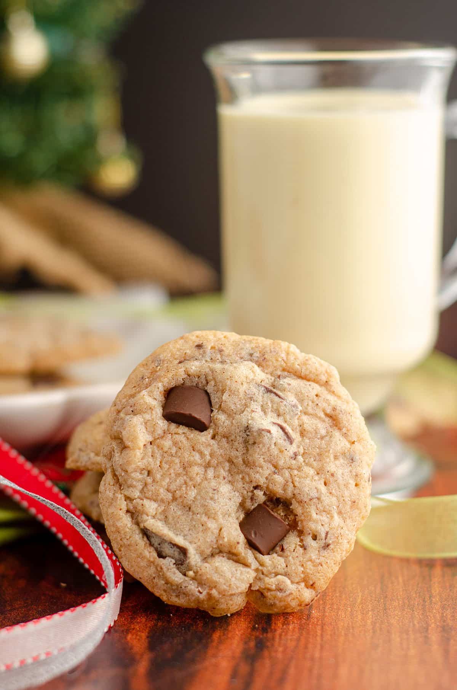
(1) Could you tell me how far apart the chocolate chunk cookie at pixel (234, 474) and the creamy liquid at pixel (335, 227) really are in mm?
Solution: About 127 millimetres apart.
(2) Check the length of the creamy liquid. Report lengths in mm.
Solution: close to 111 millimetres
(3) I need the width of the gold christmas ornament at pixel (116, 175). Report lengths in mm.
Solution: Maybe 25 millimetres.
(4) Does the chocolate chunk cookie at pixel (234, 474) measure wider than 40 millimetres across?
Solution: Yes.
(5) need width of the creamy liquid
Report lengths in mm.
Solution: roughly 75 millimetres
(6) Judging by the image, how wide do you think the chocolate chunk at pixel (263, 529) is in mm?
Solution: About 11 millimetres across.
